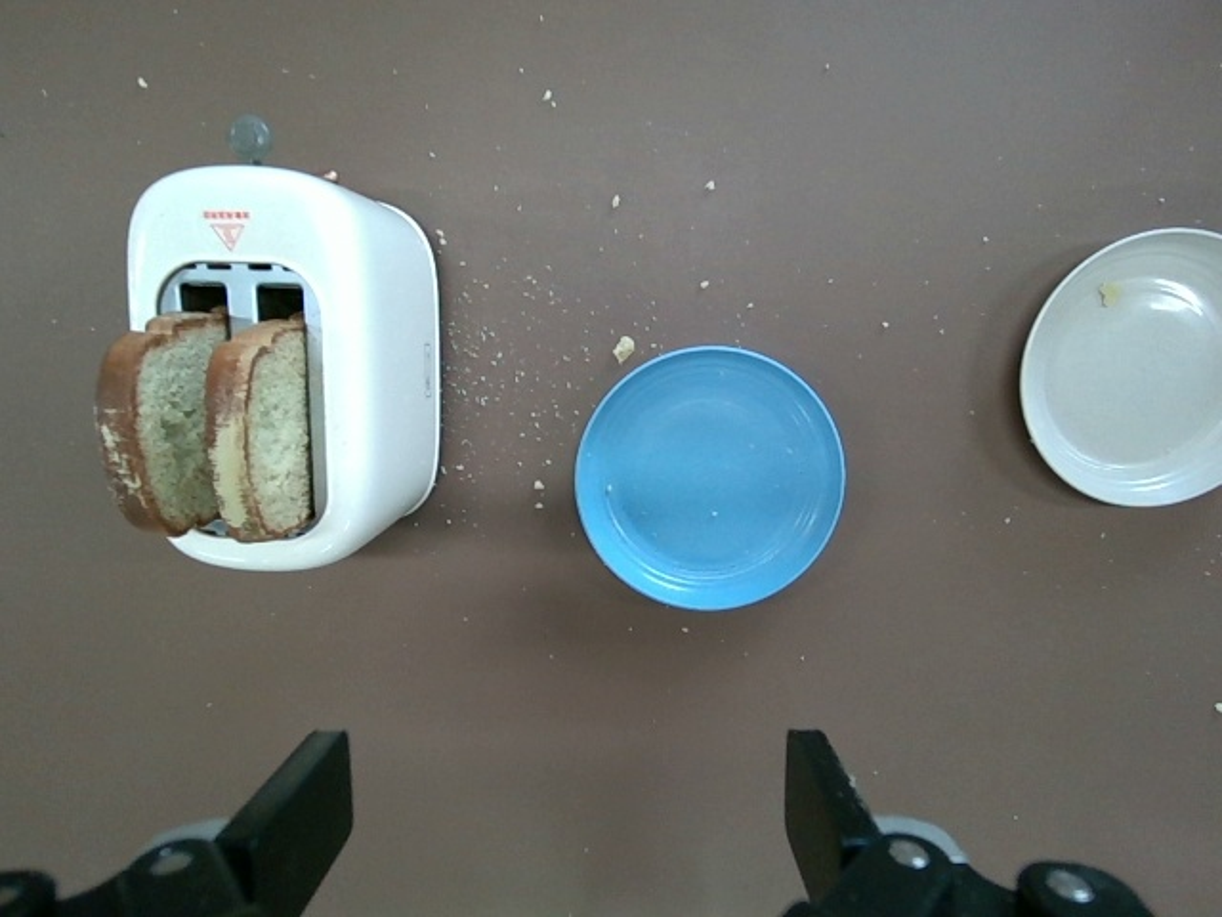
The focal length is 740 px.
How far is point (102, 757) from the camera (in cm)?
61.8
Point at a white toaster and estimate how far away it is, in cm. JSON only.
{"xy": [264, 243], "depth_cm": 38.2}
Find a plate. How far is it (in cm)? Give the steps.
Position in the image: (711, 457)
Edges: (616, 572), (805, 383)
Size in the image = sqrt((805 - 616)^2 + (572 - 383)^2) = 267 px
True size: about 19.7 cm
Distance from the camera = focal length * true size / size in the image = 740 * 19.7 / 267 = 54.6 cm
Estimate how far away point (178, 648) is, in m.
0.598
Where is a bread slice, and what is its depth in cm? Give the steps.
Position in the image: (149, 381)
Edges: (152, 527), (163, 315)
Size in the image = sqrt((163 - 152)^2 + (527 - 315)^2) = 212 px
True size: about 10.3 cm
Distance from the camera = focal length * true size / size in the image = 740 * 10.3 / 212 = 36.0 cm
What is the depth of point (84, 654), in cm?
60.0
